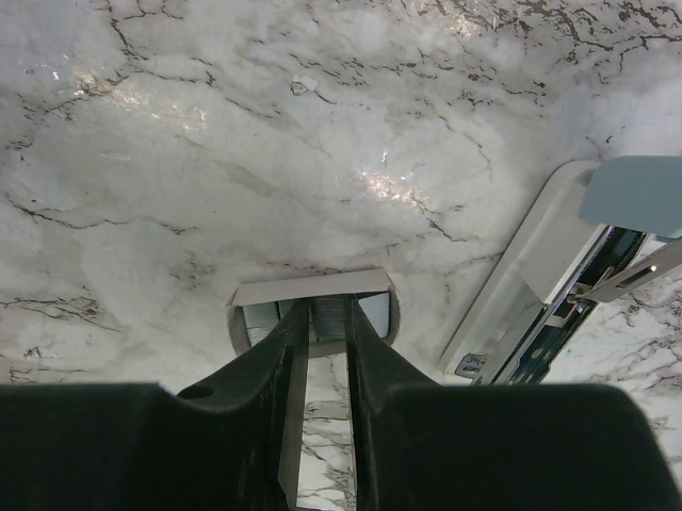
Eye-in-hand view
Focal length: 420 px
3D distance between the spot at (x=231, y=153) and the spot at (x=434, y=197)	2.7 inches.
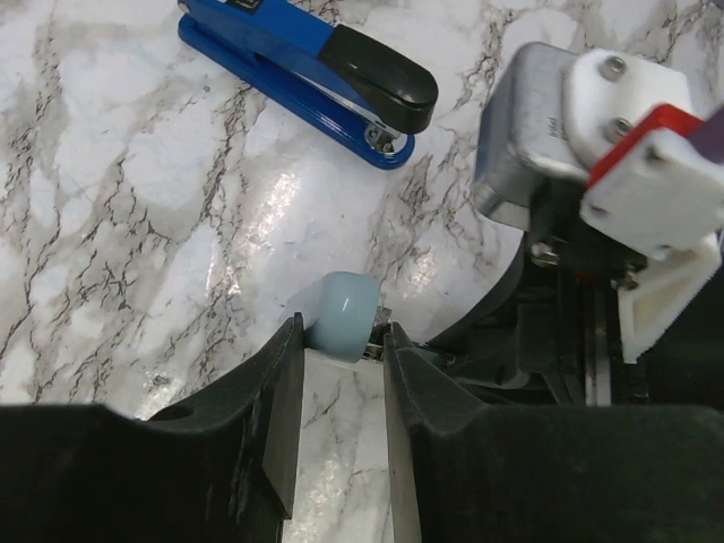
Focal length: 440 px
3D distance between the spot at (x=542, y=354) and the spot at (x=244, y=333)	6.2 inches.
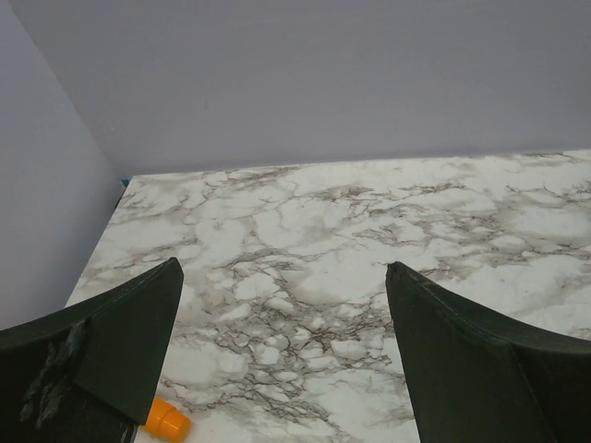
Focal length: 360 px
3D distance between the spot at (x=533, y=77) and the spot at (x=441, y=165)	6.9 inches.
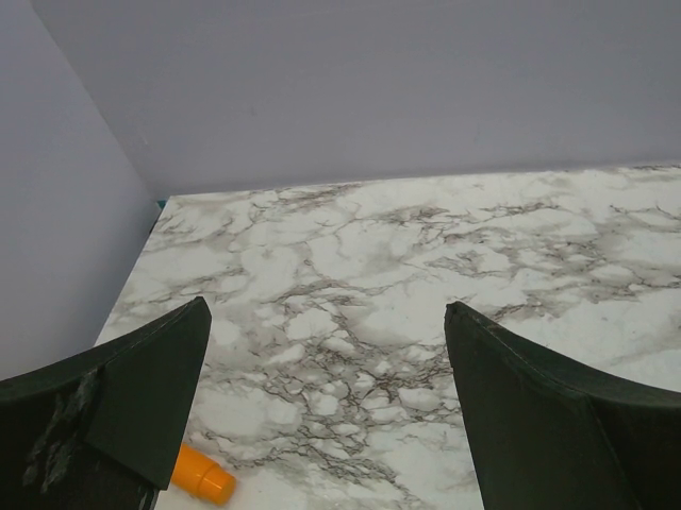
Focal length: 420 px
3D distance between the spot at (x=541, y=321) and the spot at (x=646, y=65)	13.2 inches.
